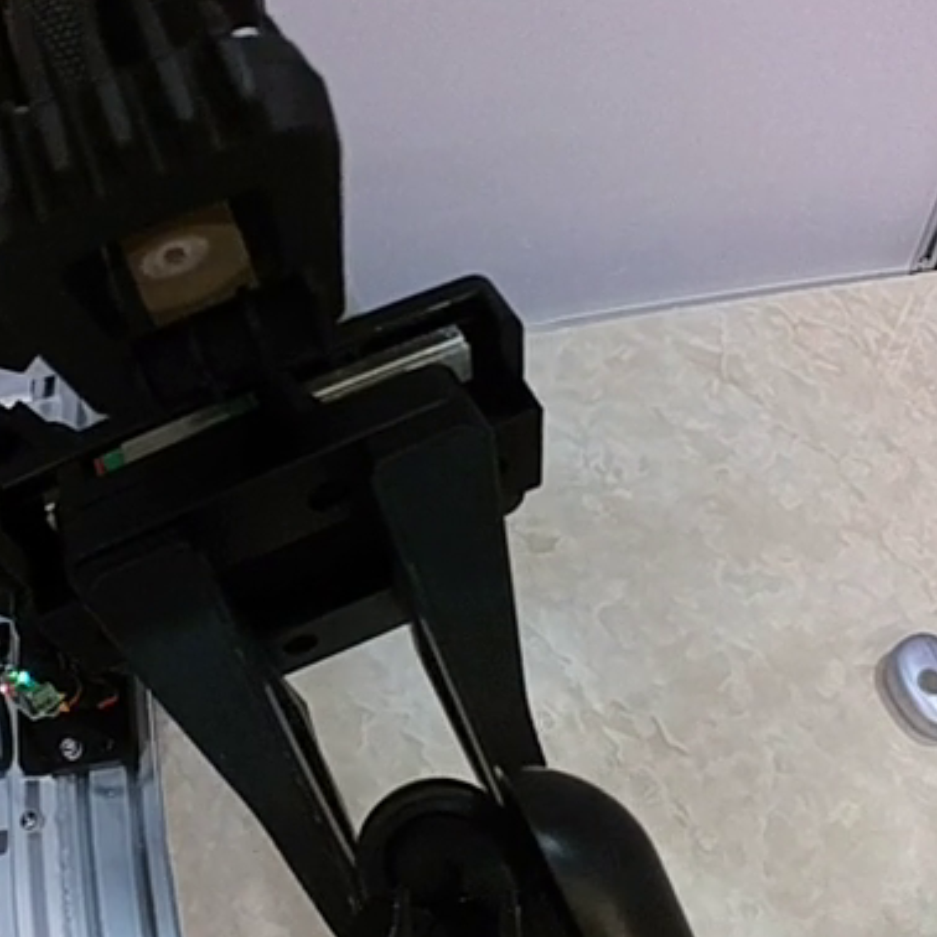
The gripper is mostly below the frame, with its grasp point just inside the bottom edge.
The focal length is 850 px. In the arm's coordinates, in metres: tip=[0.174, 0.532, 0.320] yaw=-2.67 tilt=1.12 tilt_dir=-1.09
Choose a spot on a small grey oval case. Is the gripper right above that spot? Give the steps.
Small grey oval case: at (928, 685)
Spot straight below the gripper: (455, 932)
Offset right in the picture ≈ 0.254 m
Offset up in the picture ≈ 0.148 m
Picture right, in the arm's axes = (cos(yaw), sin(yaw)) = (cos(-2.67), sin(-2.67)) = (-0.891, -0.454)
Picture up, in the arm's axes = (-sin(yaw), cos(yaw)) = (0.454, -0.891)
Move = offset right * picture right + offset up * picture up = 0.254 * (-0.891, -0.454) + 0.148 * (0.454, -0.891) = (-0.159, -0.247) m
Target = tip + move = (0.174, 0.532) + (-0.159, -0.247) = (0.015, 0.285) m
Distance to move = sqrt((-0.159)^2 + (-0.247)^2) = 0.294 m
Lined up (within 0.02 m)? 0.294 >= 0.02, so no
